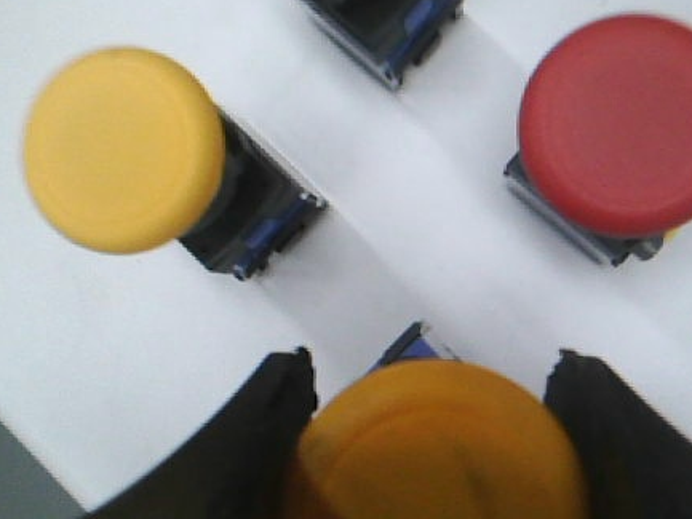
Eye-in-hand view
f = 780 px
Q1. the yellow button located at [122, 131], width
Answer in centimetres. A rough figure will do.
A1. 4 cm

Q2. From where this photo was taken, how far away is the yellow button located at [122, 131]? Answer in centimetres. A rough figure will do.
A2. 14 cm

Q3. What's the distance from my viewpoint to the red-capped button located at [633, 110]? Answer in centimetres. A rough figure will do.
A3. 15 cm

